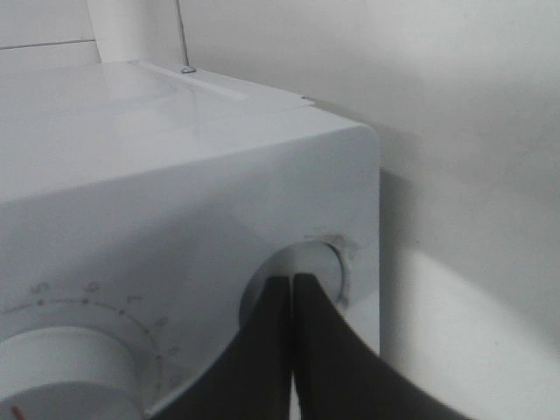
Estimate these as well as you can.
Please report the distance between the lens and the point at (17, 149). [cm] Leave out the unit.
11.1
Roughly how far is the point at (262, 390) from the point at (4, 198) in the actual scene? [cm] Leave out the unit.
6.0
how far away is the point at (343, 270) from the point at (40, 19)
[cm] Leave out the unit.
78.7
In three-dimensional space, how far apart are the point at (17, 149) and the point at (221, 318)? [cm] Leave out the unit.
6.7
